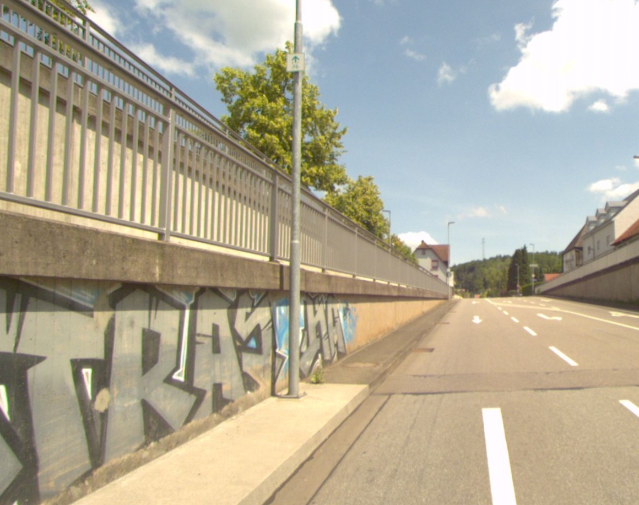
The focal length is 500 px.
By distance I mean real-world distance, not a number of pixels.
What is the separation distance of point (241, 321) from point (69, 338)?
2.43 meters

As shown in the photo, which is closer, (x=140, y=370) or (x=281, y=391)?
(x=140, y=370)

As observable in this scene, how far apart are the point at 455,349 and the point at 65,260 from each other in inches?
418

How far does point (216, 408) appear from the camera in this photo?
18.4 ft

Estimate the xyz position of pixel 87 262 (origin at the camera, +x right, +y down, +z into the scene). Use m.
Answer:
(-1.42, 0.09, 3.90)

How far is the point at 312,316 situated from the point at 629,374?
18.7 feet

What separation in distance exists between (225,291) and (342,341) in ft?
16.3

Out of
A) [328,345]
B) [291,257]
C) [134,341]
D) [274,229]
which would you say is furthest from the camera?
[328,345]

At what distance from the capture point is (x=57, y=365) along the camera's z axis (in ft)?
12.4

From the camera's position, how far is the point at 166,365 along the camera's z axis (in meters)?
4.83

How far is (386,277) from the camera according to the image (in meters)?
15.8

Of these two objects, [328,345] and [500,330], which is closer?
[328,345]

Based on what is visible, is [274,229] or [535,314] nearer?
[274,229]

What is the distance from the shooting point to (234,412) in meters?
5.94

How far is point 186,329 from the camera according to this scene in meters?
5.18

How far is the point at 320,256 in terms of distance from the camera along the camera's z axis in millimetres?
9443

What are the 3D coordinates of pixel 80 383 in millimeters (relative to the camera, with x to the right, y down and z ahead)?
(-1508, 903, 3948)

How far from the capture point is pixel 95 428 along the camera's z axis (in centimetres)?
405

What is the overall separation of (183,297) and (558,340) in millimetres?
11853

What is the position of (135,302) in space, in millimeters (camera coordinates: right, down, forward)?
(-1276, 392, 4328)

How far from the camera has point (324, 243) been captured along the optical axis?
9.61 metres

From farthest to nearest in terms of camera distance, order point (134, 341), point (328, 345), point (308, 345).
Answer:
1. point (328, 345)
2. point (308, 345)
3. point (134, 341)

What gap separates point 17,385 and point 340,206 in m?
34.8
